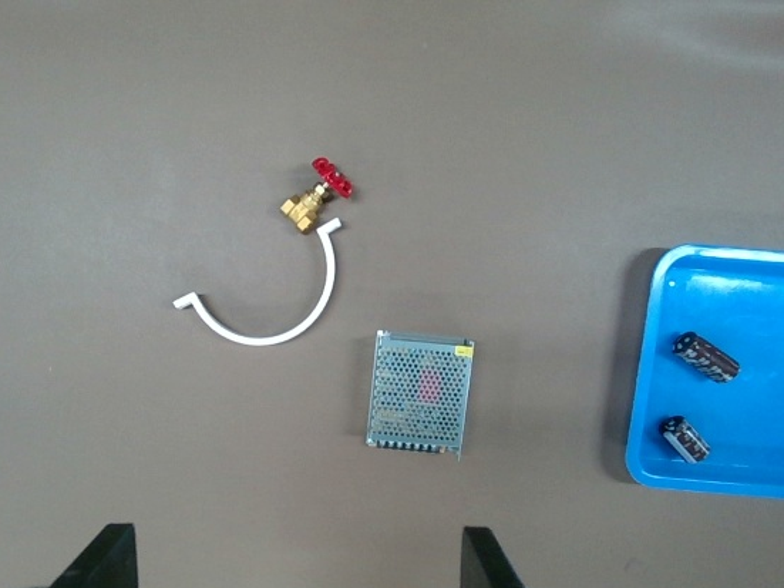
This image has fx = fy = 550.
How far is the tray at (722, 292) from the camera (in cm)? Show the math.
Physical size ≈ 25.8 cm
Edge pixels: (703, 490), (723, 248)
Size in the image = √((723 - 703)² + (490 - 248)²) = 243 px
Distance from the camera = focal length × physical size / size in the image = 550 × 25.8 / 243 = 58.4 cm
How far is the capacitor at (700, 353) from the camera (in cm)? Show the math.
Physical size ≈ 6.8 cm
Edge pixels: (678, 338), (733, 376)
Size in the image = √((733 - 678)² + (376 - 338)²) = 67 px
Distance from the camera = focal length × physical size / size in the image = 550 × 6.8 / 67 = 55.8 cm
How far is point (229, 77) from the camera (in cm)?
58.3
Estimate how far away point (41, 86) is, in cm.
58.7
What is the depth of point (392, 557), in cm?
64.3
